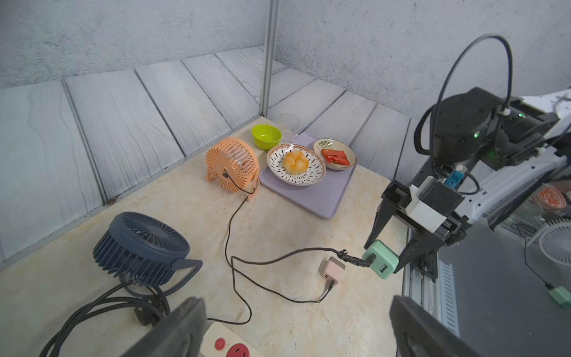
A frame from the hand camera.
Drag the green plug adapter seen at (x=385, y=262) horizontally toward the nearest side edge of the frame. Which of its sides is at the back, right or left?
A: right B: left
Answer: B
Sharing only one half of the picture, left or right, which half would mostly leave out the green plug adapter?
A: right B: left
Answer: B
